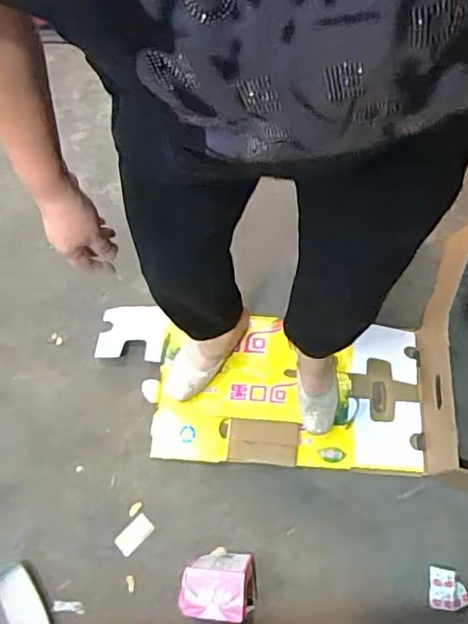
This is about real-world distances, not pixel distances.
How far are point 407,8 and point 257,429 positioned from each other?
42.74 inches

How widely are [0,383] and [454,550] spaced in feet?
3.45

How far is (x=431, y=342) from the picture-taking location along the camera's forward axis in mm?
1251

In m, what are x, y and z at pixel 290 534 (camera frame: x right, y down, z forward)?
(0.117, 0.451, 1.204)

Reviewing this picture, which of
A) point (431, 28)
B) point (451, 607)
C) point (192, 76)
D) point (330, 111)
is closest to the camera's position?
point (431, 28)

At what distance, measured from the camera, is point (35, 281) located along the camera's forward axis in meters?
1.41

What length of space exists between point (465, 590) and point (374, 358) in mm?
482

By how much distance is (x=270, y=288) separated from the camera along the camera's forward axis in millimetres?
1297

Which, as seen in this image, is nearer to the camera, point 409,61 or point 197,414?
point 409,61

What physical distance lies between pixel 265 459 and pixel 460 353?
1.684 ft

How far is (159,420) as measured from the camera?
1.25 metres

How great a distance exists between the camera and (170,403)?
1.26 meters

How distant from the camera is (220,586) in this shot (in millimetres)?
1090

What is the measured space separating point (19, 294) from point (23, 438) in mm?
342

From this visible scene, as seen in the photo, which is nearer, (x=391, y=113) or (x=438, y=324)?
(x=391, y=113)

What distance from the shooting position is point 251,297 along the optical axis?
132.2cm

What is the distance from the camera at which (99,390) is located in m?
1.34

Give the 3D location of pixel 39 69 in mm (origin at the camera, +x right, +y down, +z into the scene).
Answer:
(-172, -214, 488)

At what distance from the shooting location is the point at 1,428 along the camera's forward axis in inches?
51.91

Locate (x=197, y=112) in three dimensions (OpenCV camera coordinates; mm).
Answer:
(-22, -120, 332)

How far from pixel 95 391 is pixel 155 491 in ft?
0.88

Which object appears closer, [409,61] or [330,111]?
[409,61]

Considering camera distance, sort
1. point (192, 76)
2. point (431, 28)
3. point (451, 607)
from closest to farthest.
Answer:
point (431, 28), point (192, 76), point (451, 607)
